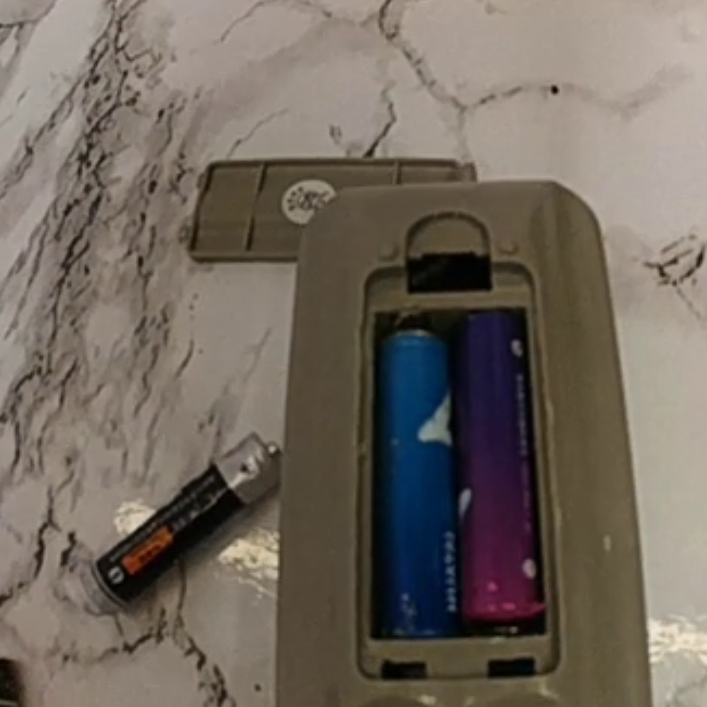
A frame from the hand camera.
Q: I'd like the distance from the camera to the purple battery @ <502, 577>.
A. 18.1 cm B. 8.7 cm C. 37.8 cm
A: B
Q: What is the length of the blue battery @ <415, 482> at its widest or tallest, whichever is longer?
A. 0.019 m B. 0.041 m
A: B
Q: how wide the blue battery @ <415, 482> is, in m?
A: 0.010 m.
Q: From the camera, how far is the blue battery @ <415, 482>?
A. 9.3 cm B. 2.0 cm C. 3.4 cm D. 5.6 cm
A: A
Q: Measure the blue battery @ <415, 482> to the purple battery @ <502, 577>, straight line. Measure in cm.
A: 1.6 cm.
